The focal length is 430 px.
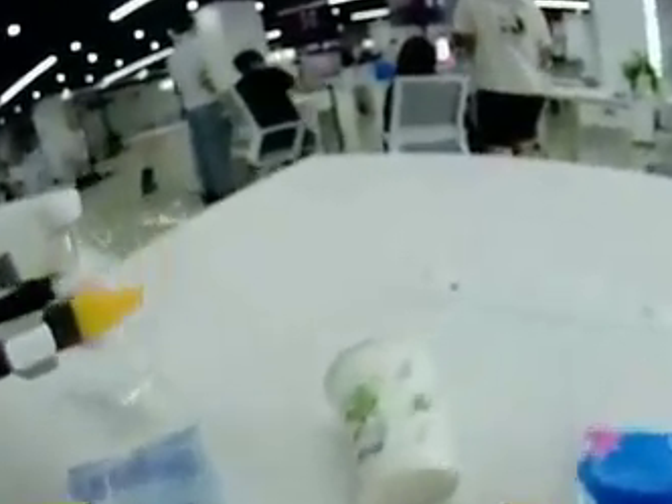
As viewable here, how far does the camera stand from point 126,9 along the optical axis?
13.553 feet

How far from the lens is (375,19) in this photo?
5469 millimetres

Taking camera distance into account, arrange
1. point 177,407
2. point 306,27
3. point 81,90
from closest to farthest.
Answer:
point 177,407
point 306,27
point 81,90

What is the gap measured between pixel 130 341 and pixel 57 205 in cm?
19.1

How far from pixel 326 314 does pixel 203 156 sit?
334.9 centimetres

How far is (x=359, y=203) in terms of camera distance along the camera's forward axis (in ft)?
2.241

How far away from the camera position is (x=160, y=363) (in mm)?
353

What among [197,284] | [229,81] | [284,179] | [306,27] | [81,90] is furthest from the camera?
[81,90]

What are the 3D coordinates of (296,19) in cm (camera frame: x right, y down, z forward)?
(-26.1, -185.6, 303.8)

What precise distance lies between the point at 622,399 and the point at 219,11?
6075 mm

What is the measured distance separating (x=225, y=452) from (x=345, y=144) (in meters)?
3.533

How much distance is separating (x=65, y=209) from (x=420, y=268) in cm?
33.9

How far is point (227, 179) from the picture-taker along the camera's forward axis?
11.199ft

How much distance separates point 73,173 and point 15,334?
18.716ft

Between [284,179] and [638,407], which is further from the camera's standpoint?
[284,179]

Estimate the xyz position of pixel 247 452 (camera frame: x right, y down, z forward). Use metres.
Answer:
(-0.055, 0.127, 0.248)

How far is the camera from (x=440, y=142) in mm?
2338

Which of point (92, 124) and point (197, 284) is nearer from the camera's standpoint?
point (197, 284)

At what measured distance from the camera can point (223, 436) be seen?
0.264 metres

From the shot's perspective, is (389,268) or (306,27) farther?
(306,27)

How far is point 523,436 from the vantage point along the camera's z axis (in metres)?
0.231

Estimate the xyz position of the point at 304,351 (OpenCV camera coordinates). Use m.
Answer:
(-0.025, 0.081, 0.345)

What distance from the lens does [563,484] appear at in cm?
19.2
